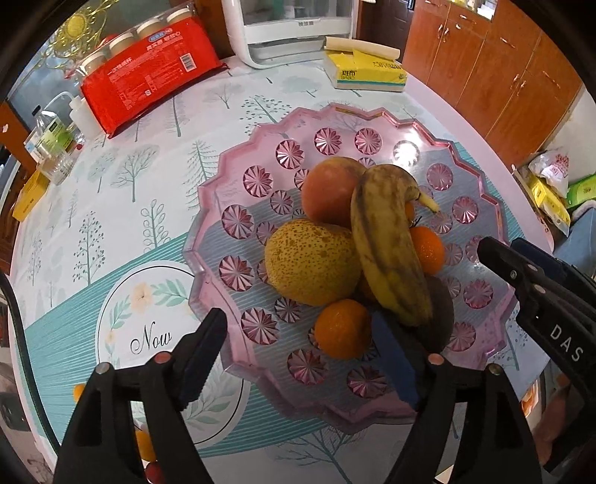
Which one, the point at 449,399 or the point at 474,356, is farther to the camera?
the point at 474,356

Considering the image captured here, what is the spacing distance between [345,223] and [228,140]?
212 millimetres

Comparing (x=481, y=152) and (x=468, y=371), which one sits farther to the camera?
(x=481, y=152)

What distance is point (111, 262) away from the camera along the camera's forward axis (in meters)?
0.22

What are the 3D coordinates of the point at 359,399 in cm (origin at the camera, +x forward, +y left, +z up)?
(11.8, -3.9, -9.2)

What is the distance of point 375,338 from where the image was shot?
10.6cm

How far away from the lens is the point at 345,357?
13.7cm

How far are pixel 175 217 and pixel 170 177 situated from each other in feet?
0.23

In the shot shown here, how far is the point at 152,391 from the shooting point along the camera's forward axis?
0.176ft

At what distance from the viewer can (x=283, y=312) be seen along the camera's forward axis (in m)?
0.17

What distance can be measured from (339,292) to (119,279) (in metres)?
0.25

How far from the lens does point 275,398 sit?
0.366 ft

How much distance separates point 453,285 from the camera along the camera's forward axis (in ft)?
0.56

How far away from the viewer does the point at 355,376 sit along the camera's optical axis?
13.7 cm

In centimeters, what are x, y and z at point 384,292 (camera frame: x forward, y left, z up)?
(10.7, -4.4, -1.9)

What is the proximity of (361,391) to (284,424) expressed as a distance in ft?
0.29

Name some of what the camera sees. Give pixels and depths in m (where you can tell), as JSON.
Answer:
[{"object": "pink scalloped plate", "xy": [373, 115], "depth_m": 0.198}, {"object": "pear", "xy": [309, 261], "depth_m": 0.141}, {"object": "red pack", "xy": [149, 75]}, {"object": "spotted banana", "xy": [387, 242], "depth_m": 0.109}, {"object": "round counter", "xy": [123, 178], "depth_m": 0.272}, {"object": "yellow tissue box", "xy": [362, 71], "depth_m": 0.285}]

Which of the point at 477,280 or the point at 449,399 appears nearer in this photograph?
the point at 449,399
